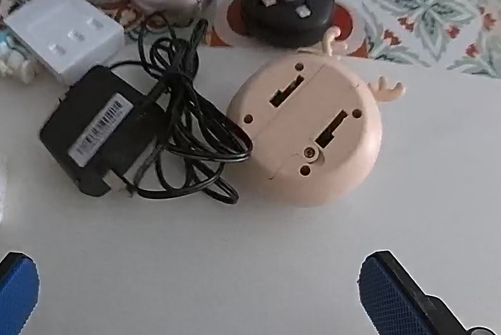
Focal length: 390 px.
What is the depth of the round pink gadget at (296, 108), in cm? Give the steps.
True size ~ 6.6 cm
Edges: (255, 73), (370, 172)
Size in the image = sqrt((370 - 255)**2 + (172 - 73)**2) = 152 px
Depth = focal length * true size / size in the image = 390 * 6.6 / 152 = 16.9 cm
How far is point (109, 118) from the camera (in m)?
0.17
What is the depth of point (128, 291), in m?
0.18
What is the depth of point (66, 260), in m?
0.19
